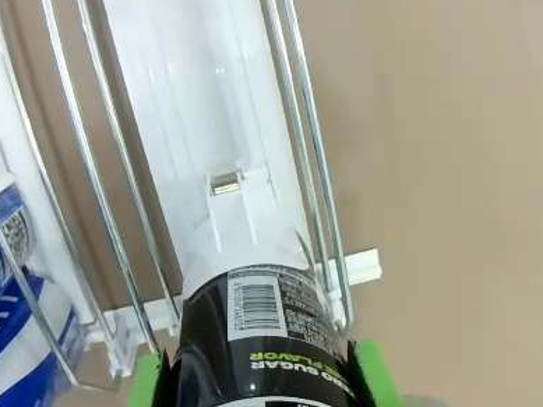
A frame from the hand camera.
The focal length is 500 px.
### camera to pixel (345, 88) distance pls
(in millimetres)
Approx. 228 millimetres.

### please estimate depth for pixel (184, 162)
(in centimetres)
Approx. 22.4 centimetres.

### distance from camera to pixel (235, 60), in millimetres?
Approx. 214 millimetres.

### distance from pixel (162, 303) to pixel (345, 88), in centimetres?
Approx. 13.9 centimetres.

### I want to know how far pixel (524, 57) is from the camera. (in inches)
Approx. 9.1 inches.

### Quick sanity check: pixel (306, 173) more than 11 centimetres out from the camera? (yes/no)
Yes.

